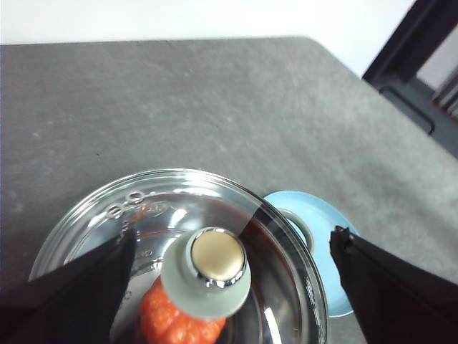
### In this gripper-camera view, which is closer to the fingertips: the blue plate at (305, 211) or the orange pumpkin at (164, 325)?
The orange pumpkin

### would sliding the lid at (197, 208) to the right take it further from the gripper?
No

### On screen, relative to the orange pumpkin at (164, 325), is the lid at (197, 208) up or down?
Up

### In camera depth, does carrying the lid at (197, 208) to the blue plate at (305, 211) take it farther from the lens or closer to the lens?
Farther

